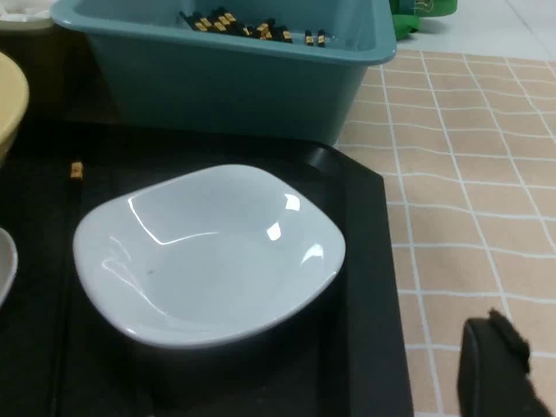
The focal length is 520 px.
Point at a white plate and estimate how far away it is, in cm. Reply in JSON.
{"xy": [209, 255], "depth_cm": 29.6}
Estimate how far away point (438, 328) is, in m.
0.288
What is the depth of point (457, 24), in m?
0.672
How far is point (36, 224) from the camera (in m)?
0.317
